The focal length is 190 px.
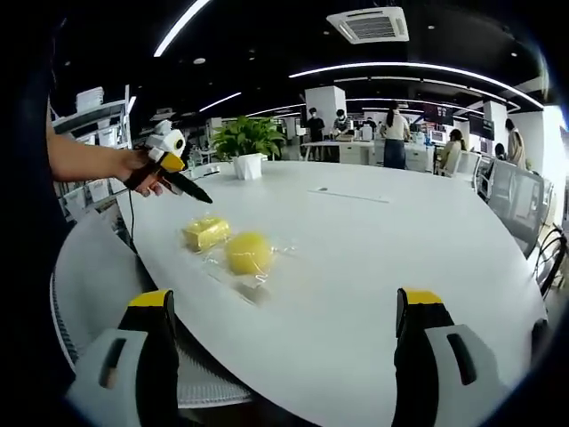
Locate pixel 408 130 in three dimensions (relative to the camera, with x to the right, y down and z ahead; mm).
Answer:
(1809, -1185, 2154)

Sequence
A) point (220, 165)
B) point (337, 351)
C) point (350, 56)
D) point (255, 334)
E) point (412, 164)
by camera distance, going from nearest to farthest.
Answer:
point (337, 351) → point (255, 334) → point (220, 165) → point (412, 164) → point (350, 56)

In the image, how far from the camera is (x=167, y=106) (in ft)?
13.883

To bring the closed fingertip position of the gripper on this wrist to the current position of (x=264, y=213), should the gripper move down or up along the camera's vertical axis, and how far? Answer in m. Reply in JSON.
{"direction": "up", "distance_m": 0.046}

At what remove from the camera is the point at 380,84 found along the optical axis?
14.005ft

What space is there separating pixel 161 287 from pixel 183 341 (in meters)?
0.127

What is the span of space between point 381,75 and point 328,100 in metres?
1.800

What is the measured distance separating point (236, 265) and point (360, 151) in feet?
10.348

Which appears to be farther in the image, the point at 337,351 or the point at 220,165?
the point at 220,165

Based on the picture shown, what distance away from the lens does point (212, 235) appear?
0.387m

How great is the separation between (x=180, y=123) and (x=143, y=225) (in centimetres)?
596.4

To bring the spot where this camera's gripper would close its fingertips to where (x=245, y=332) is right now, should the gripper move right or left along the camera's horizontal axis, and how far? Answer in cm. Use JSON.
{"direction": "left", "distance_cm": 6.0}

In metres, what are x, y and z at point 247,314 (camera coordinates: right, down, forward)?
(-0.050, 0.136, 0.215)

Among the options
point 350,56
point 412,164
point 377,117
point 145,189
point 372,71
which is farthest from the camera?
point 377,117

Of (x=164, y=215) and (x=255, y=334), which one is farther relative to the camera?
(x=164, y=215)

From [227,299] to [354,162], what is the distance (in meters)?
3.219

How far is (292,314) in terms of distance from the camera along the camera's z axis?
212mm

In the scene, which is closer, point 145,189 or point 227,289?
point 227,289

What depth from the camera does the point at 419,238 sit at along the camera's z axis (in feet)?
1.055

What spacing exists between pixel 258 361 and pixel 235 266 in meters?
0.162

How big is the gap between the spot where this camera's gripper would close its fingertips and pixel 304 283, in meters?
0.147

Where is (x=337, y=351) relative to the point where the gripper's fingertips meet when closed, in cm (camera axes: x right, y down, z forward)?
(4.4, 9.6, 2.6)

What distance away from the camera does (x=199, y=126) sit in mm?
5234

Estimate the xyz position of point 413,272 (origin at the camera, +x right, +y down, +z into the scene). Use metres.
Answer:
(0.207, 0.100, 0.240)

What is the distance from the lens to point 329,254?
1.059 feet

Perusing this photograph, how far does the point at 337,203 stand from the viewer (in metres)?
0.548

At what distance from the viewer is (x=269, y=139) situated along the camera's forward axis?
2.956 feet
